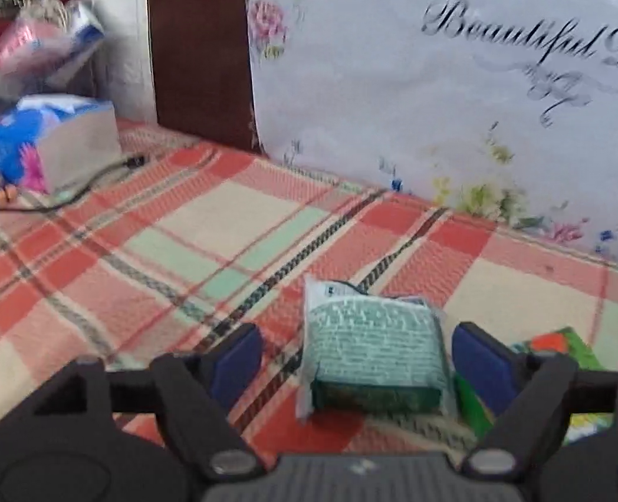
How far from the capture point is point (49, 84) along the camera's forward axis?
442mm

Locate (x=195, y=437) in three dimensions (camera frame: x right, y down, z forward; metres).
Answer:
(-0.019, 0.030, 0.066)

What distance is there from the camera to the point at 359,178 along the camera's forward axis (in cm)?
34.2

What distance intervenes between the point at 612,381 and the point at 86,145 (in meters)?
0.410

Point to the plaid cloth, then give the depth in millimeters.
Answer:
[115,271], 251 millimeters

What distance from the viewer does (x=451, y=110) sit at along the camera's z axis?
26.6 cm

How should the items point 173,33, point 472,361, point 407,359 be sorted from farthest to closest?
point 173,33
point 407,359
point 472,361

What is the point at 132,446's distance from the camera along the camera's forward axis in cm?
6.0

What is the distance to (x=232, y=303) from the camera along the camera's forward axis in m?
0.226

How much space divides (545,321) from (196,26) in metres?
0.374

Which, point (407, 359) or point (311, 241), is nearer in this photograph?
point (407, 359)

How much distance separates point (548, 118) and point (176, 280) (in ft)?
0.787

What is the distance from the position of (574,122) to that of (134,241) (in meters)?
0.288

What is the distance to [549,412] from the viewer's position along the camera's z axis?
6.5cm

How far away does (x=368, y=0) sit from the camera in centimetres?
25.8

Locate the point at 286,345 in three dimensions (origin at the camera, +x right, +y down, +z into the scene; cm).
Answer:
(-1.1, 4.3, 19.9)

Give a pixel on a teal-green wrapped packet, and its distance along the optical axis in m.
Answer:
[372, 354], 0.156 m

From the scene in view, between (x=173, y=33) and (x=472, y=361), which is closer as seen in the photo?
(x=472, y=361)

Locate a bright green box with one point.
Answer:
[564, 347]

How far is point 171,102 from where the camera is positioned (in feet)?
1.453
